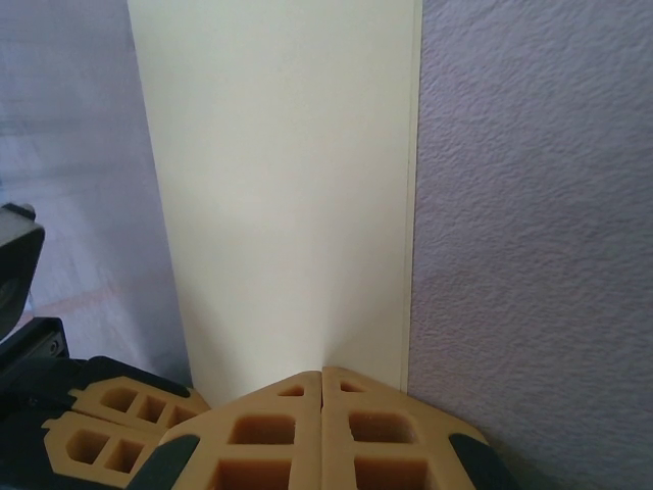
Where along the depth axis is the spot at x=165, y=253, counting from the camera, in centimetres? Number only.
13.4

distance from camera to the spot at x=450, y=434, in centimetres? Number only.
6.3

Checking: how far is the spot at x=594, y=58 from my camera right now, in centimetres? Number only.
3.9

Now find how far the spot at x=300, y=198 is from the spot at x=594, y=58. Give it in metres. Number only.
0.048

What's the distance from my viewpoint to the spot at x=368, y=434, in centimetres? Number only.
7.1

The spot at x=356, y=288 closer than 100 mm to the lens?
yes

